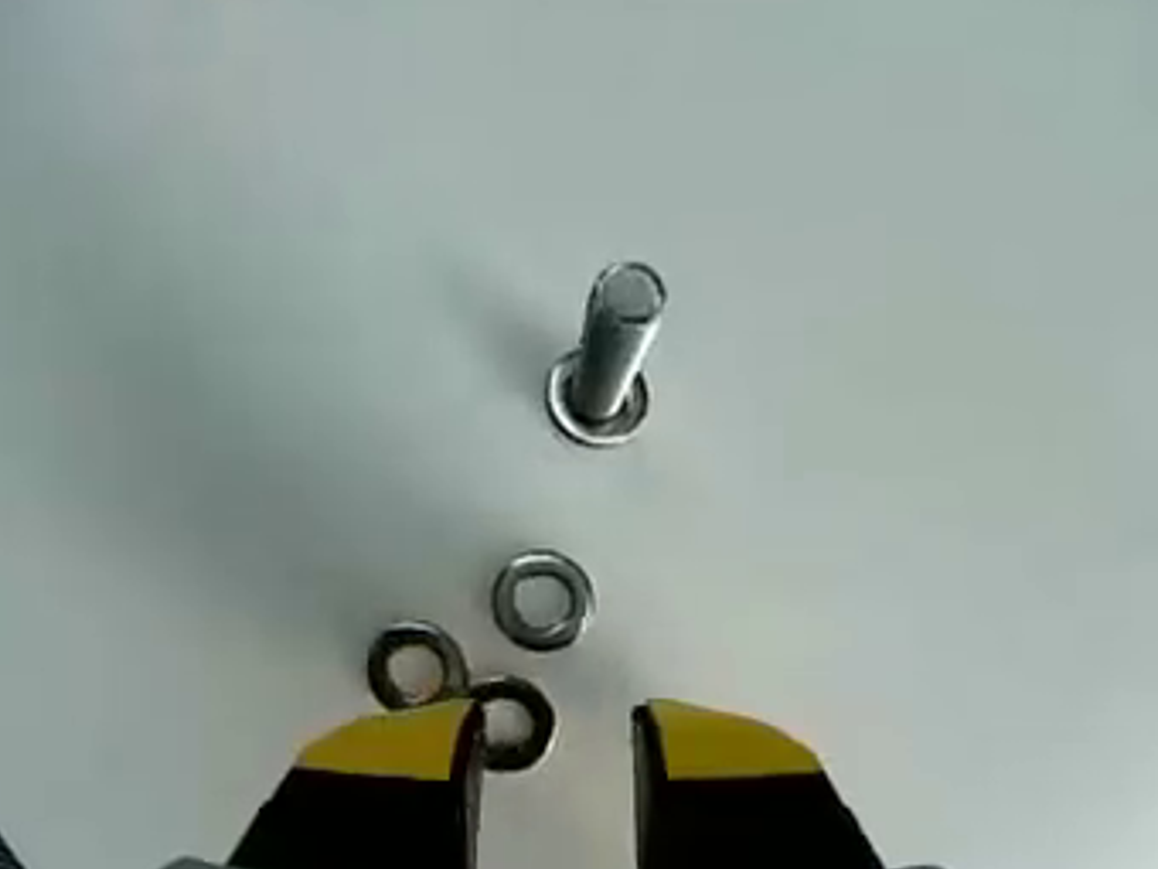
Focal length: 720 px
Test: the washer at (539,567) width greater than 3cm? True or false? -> false
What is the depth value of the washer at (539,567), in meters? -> about 0.136m
